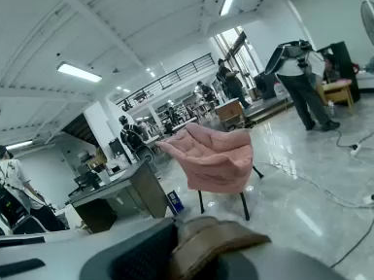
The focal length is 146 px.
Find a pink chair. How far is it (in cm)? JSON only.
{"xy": [216, 159], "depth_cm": 102.2}
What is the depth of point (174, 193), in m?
1.615
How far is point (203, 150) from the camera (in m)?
1.537
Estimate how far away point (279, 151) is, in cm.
169.6
